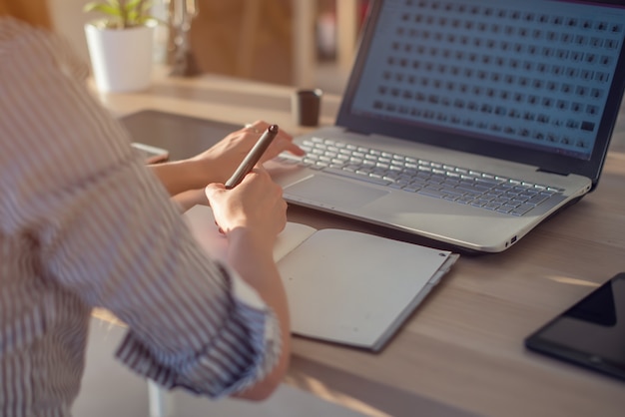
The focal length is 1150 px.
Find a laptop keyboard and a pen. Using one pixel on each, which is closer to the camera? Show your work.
Laptop keyboard: at (421, 176), depth ≈ 129.2 cm
Pen: at (253, 157), depth ≈ 117.0 cm
Comparison: 117.0 < 129.2
Closer to the camera: pen
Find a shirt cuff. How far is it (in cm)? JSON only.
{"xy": [220, 352], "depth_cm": 94.3}
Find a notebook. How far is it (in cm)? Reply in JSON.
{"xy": [342, 279], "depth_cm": 107.1}
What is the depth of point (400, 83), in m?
1.427
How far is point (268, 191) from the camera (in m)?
1.134
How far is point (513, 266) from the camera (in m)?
1.120
